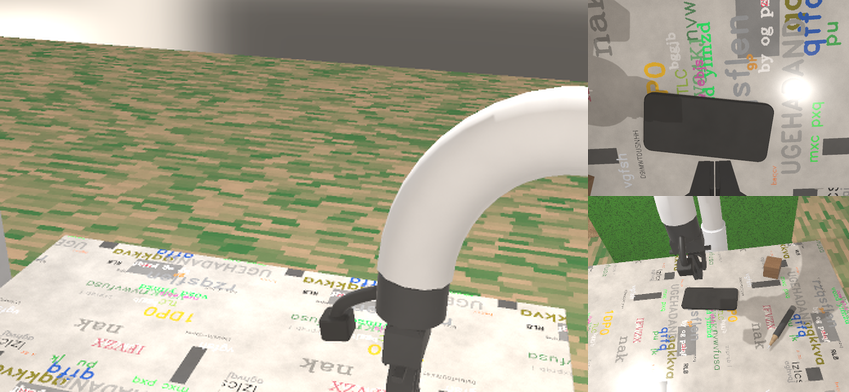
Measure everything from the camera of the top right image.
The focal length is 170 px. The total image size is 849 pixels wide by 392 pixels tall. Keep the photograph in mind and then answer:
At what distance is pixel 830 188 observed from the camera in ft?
0.746

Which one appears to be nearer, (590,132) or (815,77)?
(815,77)

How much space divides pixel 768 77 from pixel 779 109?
1.65 inches

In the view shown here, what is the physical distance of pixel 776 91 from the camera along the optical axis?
20.5 centimetres

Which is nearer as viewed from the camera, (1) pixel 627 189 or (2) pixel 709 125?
(2) pixel 709 125

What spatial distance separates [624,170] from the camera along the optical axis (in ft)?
0.762

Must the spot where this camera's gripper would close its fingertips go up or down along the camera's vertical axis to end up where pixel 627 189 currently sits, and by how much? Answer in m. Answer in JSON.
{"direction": "down", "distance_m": 0.080}

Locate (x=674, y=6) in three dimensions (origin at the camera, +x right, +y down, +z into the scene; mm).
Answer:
(-49, -103, 190)

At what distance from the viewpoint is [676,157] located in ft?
0.741

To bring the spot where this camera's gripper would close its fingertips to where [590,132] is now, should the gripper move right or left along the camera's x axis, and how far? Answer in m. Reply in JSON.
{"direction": "left", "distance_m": 0.166}

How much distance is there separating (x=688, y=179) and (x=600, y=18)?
227 millimetres

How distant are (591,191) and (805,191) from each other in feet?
0.983

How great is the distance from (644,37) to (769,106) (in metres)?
0.168

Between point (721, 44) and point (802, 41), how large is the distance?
0.092m

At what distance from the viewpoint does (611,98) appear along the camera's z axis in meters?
0.213

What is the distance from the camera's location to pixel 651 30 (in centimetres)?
19.5

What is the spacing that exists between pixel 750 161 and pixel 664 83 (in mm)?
150

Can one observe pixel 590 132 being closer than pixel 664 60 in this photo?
No

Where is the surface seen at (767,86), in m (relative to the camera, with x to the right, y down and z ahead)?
(0.059, -0.014, 0.204)

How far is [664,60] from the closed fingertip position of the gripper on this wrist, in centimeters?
14.7

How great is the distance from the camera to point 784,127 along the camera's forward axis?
0.213 meters

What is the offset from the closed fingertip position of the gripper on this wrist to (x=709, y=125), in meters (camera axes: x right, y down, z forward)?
(-0.009, -0.016, 0.100)

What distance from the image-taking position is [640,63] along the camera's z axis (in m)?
0.203

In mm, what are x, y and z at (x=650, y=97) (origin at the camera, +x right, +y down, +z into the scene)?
(-81, -1, 202)

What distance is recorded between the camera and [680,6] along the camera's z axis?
0.189 meters
